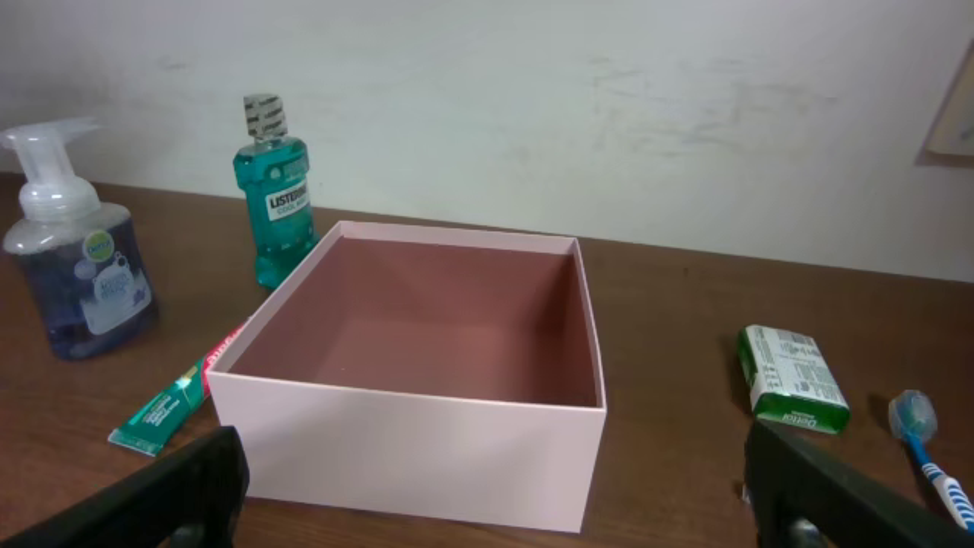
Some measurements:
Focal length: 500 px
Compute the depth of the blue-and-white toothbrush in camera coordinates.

The range from the camera to the blue-and-white toothbrush is 0.336m.

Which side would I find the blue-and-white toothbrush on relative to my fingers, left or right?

The blue-and-white toothbrush is positioned to the gripper's right.

